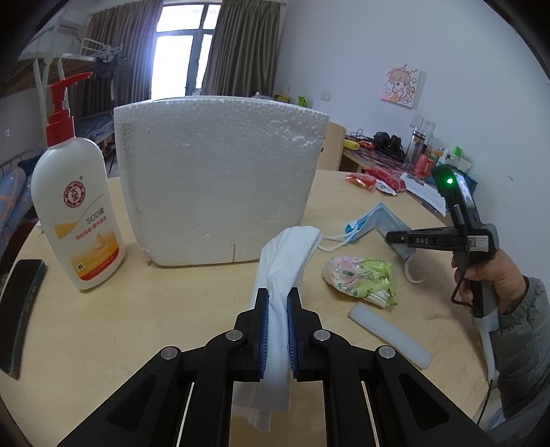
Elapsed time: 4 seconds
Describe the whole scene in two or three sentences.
A light wooden table in a room with a bunk bed and dark curtains holds a pump bottle, a large white foam block or box, a blue face mask, a small patterned packet and a phone-like black object. Black gripper jaws in the foreground hold a piece of white tissue. On the right, a person's hand grips a black handheld device with a green light.
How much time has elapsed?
4 seconds
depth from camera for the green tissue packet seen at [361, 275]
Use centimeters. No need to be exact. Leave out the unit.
20
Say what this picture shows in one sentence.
A black gripper holds a white tissue over a wooden table with various items on it, while a person's hand holds a black device on the right.
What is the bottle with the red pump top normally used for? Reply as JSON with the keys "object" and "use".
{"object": "pump bottle", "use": "dispensing a liquid such as lotion or soap by pressing the top"}
